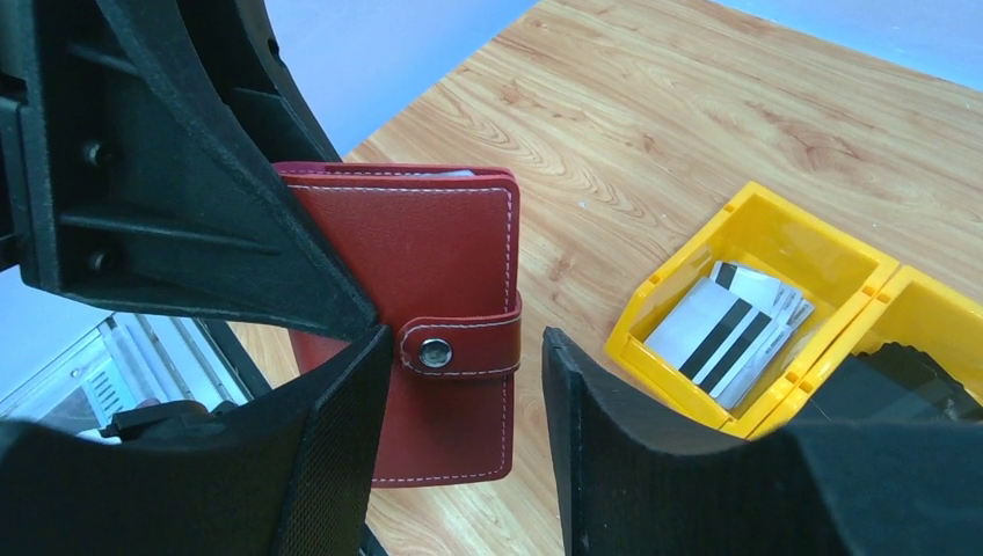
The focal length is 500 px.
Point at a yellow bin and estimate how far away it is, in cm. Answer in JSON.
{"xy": [763, 234], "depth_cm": 42.2}
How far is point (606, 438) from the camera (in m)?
0.073
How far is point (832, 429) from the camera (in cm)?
3.4
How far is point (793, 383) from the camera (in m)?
0.324
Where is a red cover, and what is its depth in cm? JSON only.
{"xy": [421, 231], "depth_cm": 13.5}
